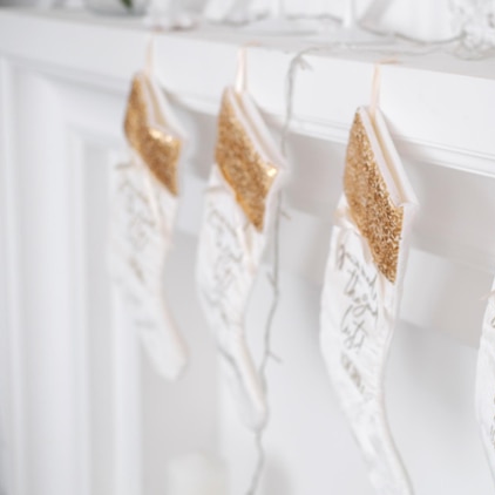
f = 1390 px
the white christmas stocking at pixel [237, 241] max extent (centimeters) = 41.6
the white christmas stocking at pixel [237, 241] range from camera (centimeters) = 177.5
